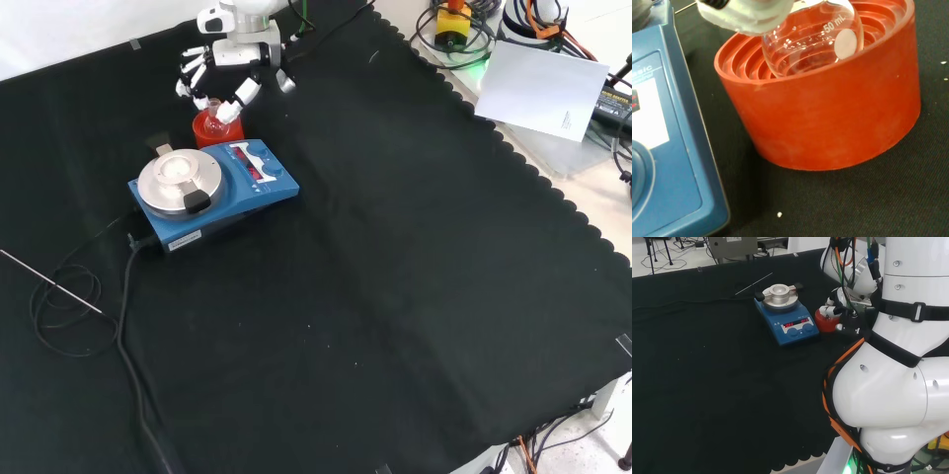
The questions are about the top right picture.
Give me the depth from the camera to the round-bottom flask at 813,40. About 13.1 cm
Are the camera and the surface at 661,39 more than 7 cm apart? Yep
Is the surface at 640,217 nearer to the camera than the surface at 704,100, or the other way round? The surface at 640,217
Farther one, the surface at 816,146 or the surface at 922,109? The surface at 922,109
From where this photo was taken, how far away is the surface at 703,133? About 13.2 cm
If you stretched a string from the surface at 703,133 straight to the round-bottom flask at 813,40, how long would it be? About 6.3 cm
